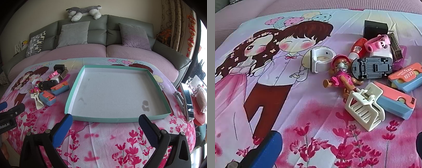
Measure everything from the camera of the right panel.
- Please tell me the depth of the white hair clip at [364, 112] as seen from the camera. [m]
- 0.198 meters
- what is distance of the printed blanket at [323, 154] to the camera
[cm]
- 18.4 centimeters
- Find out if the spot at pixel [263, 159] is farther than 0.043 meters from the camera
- yes
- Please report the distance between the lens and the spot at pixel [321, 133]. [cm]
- 20.5 centimeters
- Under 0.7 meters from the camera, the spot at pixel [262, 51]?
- yes
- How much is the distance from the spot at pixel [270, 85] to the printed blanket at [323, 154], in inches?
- 6.5 inches
